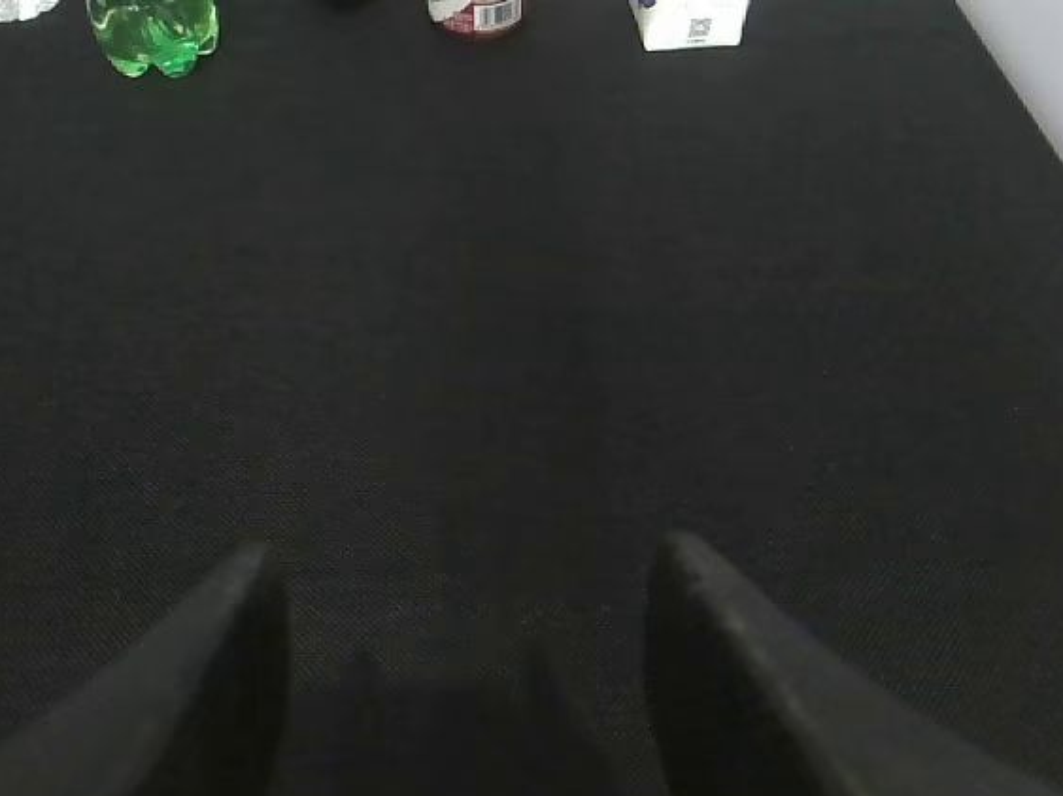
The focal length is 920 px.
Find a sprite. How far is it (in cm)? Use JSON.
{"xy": [153, 36], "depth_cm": 42.7}
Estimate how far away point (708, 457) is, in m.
0.31
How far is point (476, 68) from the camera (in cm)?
44.0
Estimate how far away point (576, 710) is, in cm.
25.6
